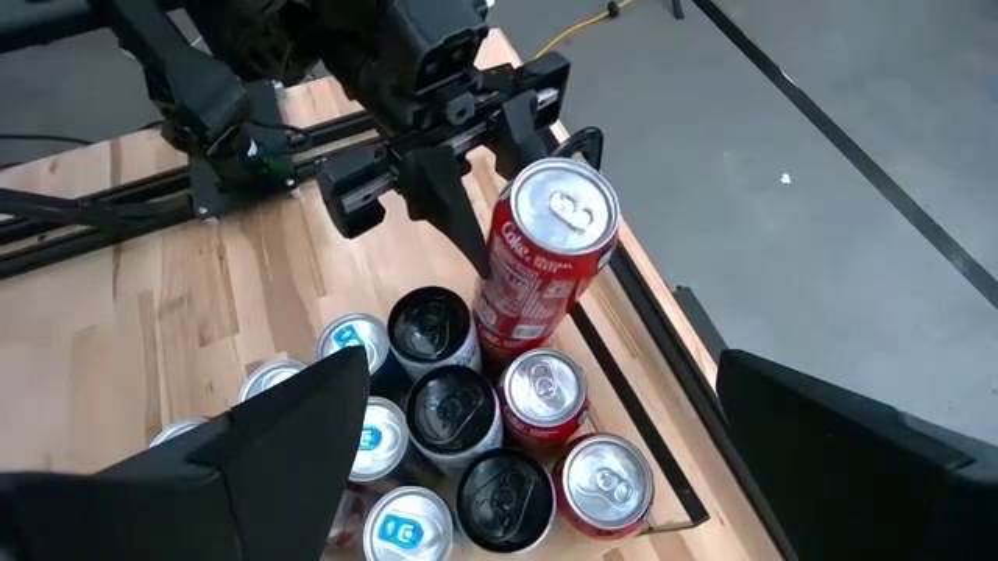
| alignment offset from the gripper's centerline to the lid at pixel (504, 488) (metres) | left by 0.013 and down by 0.150 |
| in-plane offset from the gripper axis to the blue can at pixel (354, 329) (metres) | left by 0.118 and down by 0.099 |
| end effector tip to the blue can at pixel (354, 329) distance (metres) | 0.268 |
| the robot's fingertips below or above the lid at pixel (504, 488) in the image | above |
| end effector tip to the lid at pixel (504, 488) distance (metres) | 0.195 |
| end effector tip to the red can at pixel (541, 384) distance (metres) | 0.236 |
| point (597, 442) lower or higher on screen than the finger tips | lower |
